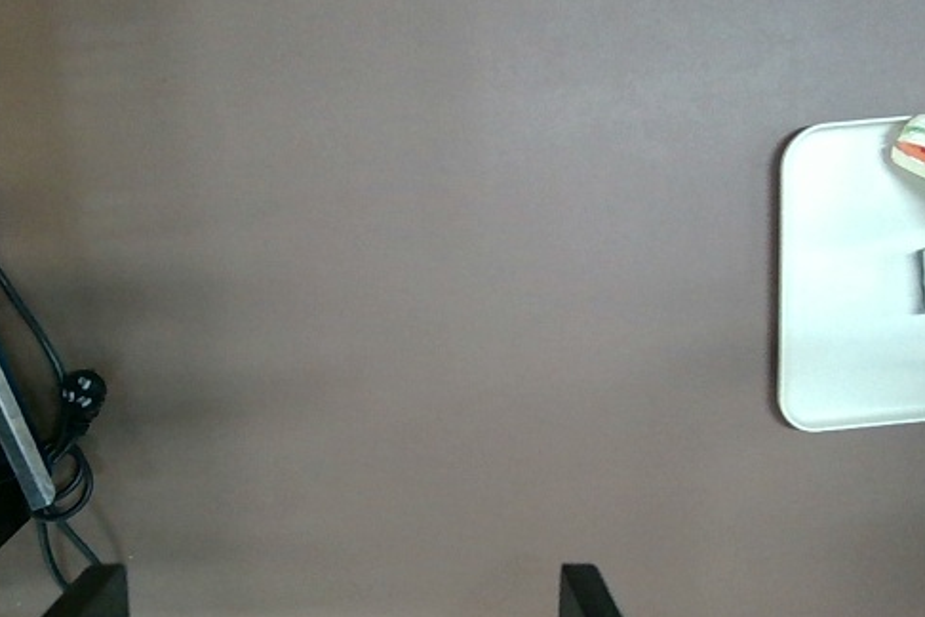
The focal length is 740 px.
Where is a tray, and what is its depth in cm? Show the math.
Location: (866, 357)
Endpoints: (902, 119), (902, 421)
Span in the image = 421 - 119 = 302 px
Physical span: about 25.6 cm
Depth = focal length * physical span / span in the image = 740 * 25.6 / 302 = 62.7 cm
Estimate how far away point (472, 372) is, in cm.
62.3
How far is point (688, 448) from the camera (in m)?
0.64
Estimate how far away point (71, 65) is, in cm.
56.8
